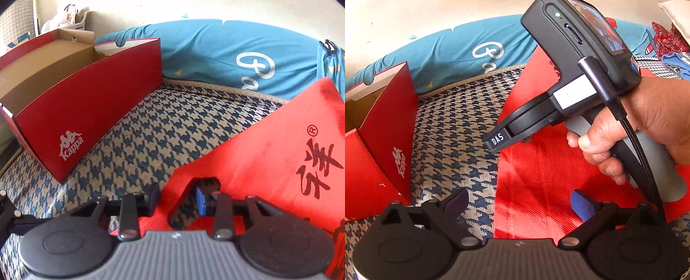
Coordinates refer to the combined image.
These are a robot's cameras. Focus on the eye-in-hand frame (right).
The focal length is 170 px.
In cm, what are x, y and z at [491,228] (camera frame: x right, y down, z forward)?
(-2.5, 8.3, 14.5)

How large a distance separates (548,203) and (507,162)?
6.6 cm

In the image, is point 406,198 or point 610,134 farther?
point 406,198

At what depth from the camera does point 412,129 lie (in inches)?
11.16

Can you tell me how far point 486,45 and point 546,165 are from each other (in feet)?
1.247

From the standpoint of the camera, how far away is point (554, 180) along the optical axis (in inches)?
6.78

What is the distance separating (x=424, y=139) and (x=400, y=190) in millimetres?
116

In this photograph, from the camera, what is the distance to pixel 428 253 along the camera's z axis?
45 mm

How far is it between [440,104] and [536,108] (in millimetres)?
318

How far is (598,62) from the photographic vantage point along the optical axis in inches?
2.91

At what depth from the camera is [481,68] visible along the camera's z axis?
42.6 cm

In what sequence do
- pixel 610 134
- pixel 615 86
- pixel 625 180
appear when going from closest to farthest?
pixel 615 86 → pixel 610 134 → pixel 625 180

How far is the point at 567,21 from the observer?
7.5cm

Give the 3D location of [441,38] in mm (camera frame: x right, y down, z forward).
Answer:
(-202, -275, 372)

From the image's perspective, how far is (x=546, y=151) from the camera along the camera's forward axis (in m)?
0.198

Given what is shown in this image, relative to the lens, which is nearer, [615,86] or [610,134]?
[615,86]

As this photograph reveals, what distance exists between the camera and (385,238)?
47 mm
